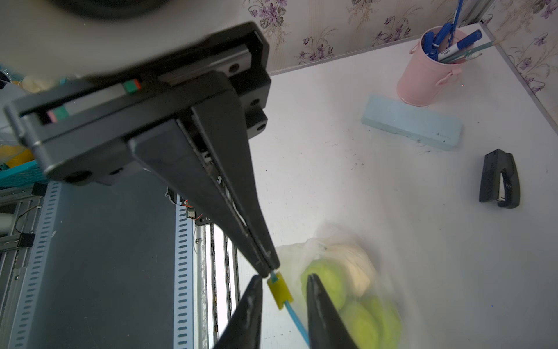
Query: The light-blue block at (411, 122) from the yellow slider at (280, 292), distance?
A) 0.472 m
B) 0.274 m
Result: A)
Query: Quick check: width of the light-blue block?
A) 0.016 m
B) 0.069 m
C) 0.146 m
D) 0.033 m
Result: B)
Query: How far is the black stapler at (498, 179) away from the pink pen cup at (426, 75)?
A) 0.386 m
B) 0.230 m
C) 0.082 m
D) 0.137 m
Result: B)
